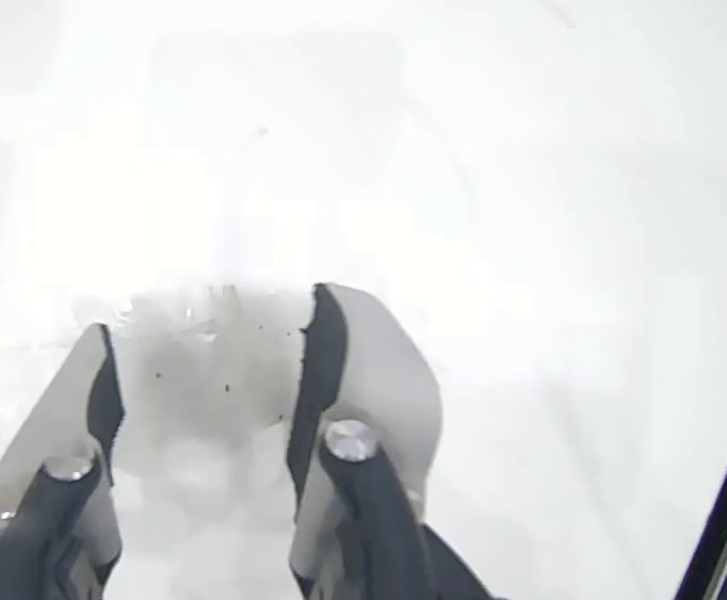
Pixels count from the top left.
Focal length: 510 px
> Please compare the surface at (386, 191) and the surface at (110, 196) and say which is nearer to the camera.
the surface at (110, 196)
> For this image, determine the depth of the surface at (548, 277). A rough figure will do.
16 centimetres
> The surface at (430, 395) is how far from the camera? A rough figure will do.
10 centimetres
> Find the distance between the surface at (273, 477) and the camera. A rough figure will do.
14 centimetres
> Tell me if the surface at (681, 542) is farther away than the surface at (357, 122). Return a boolean.
true
